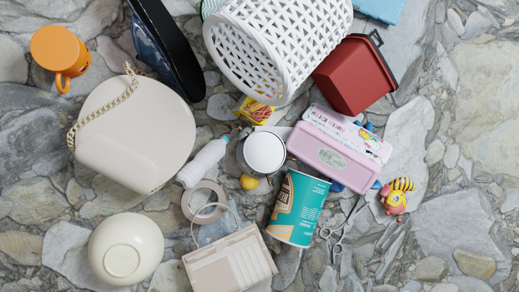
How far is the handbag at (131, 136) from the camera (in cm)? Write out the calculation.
Endpoints: (85, 99), (186, 161)
Physical span ≈ 22.7 cm
Span in pixels = sqrt((186 - 85)^2 + (161 - 99)^2) = 119 px
Focal length ≈ 370 px
Depth = focal length * physical span / span in pixels = 370 * 22.7 / 119 = 70.6 cm
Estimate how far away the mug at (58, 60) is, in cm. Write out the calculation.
Endpoints: (41, 27), (78, 76)
Physical span ≈ 11.2 cm
Span in pixels = sqrt((78 - 41)^2 + (76 - 27)^2) = 61 px
Depth = focal length * physical span / span in pixels = 370 * 11.2 / 61 = 67.9 cm
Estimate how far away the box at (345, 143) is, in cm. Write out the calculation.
Endpoints: (295, 125), (380, 173)
Physical span ≈ 20.9 cm
Span in pixels = sqrt((380 - 295)^2 + (173 - 125)^2) = 98 px
Depth = focal length * physical span / span in pixels = 370 * 20.9 / 98 = 78.9 cm
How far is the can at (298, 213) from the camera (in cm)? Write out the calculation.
Endpoints: (309, 175), (285, 243)
Physical span ≈ 15.4 cm
Span in pixels = sqrt((309 - 285)^2 + (243 - 175)^2) = 72 px
Depth = focal length * physical span / span in pixels = 370 * 15.4 / 72 = 79.1 cm
